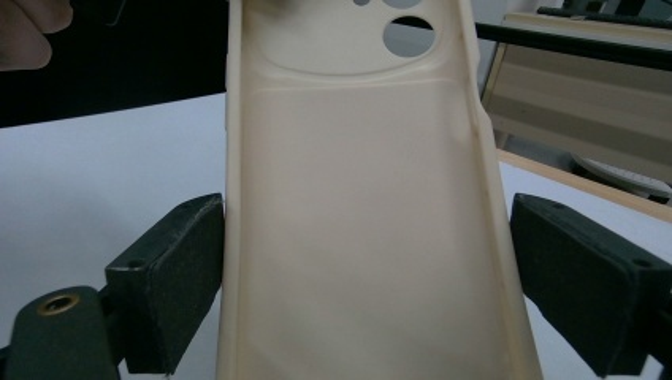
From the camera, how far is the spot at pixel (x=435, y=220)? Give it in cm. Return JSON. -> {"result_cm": 10.9}
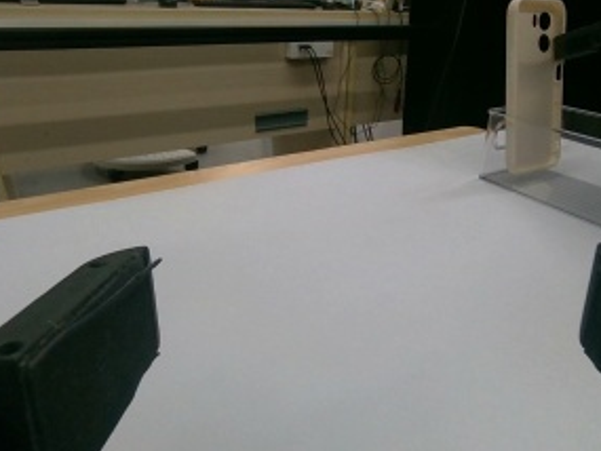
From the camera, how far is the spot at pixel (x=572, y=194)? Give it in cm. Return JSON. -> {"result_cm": 43.9}
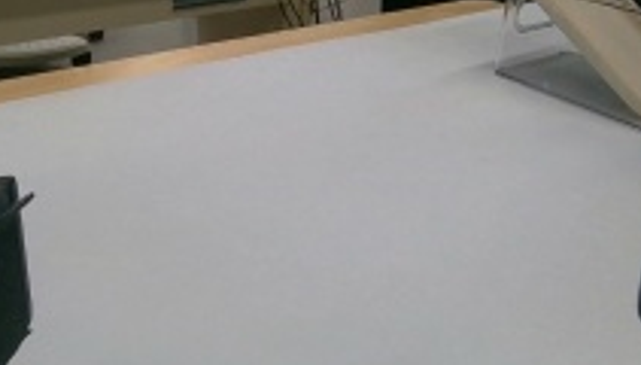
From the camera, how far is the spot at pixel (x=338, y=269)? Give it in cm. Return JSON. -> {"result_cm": 28.4}
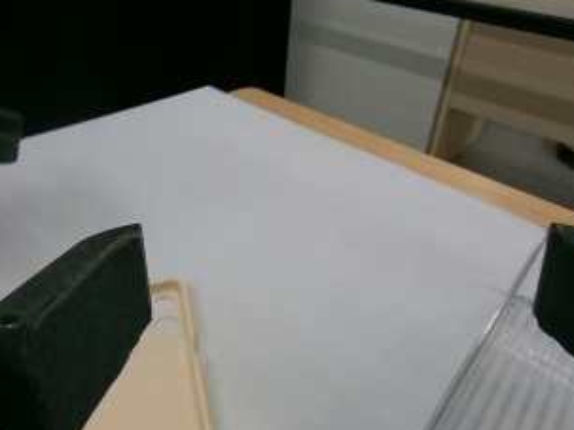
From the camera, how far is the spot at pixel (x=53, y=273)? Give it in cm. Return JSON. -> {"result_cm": 7.1}
